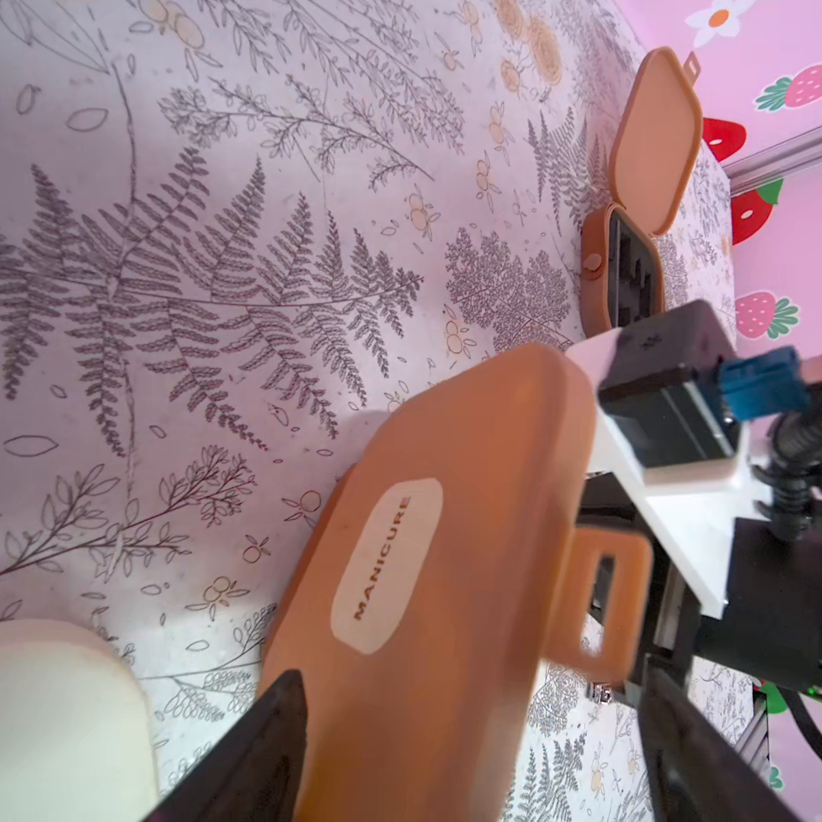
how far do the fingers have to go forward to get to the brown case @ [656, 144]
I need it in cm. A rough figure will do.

~38 cm.

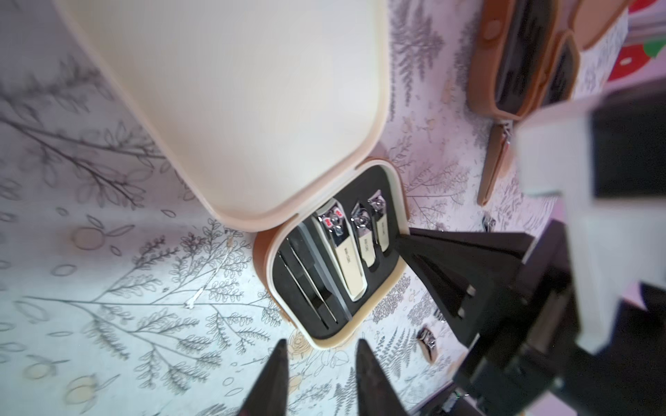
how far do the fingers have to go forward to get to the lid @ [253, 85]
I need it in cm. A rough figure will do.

~4 cm.

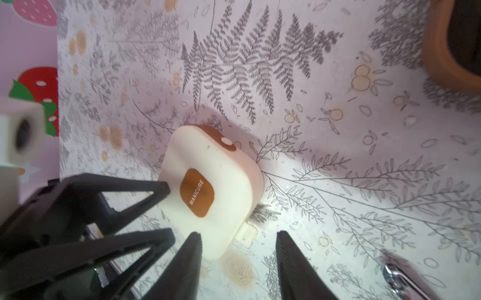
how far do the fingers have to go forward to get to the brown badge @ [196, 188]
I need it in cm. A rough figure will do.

~7 cm.

